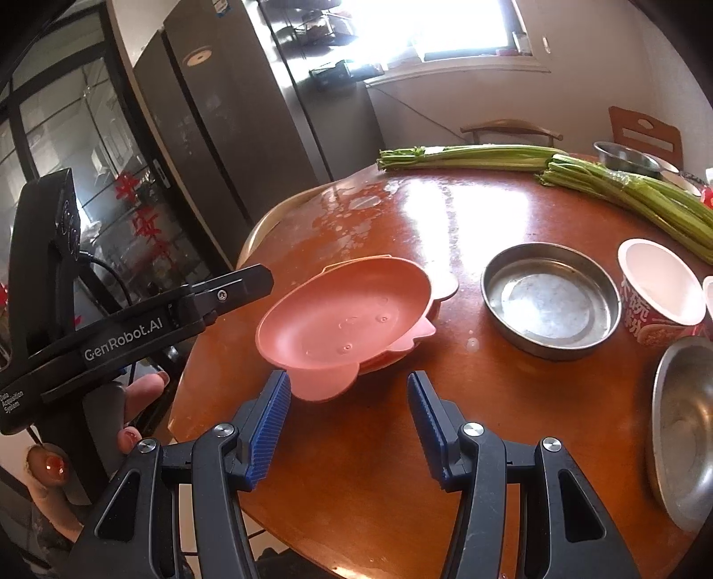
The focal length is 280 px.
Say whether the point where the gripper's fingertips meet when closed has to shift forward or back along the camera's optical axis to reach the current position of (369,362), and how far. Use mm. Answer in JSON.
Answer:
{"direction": "forward", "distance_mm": 36}

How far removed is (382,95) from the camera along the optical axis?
3.551ft

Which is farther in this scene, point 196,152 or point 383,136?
point 383,136

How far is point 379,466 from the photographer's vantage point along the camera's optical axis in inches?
6.30

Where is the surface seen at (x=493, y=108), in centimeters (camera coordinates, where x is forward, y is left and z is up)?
(90.5, -65.3, 90.6)

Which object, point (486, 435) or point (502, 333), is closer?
point (486, 435)

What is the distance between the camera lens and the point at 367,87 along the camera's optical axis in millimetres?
1064

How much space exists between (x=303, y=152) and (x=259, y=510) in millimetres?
943

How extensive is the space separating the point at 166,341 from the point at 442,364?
186 millimetres

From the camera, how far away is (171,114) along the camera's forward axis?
88.5 centimetres

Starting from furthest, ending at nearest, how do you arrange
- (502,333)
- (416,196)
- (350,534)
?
(416,196)
(502,333)
(350,534)

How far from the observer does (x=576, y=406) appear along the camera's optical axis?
136 millimetres

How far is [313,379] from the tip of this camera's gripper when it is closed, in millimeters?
41

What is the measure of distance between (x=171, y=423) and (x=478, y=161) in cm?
64.7

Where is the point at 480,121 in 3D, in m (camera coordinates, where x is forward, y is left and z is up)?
(0.985, -0.607, 0.867)

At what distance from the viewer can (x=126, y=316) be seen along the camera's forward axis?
0.07 meters

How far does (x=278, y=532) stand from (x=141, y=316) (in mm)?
167

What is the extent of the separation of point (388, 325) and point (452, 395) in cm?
7.6

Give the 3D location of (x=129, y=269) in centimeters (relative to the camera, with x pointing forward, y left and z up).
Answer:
(114.0, 121.8, 19.6)

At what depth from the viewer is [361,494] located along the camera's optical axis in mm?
149

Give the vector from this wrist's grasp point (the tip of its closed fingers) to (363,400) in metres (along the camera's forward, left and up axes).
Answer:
(0.072, -0.008, -0.037)

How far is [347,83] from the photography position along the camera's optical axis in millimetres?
792

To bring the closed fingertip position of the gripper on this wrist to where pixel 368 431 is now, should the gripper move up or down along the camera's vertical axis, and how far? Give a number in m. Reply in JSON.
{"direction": "down", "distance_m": 0.054}

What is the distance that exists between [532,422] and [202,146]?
1401 mm

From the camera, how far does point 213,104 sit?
0.77 m

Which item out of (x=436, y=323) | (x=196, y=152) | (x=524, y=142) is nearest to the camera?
(x=436, y=323)
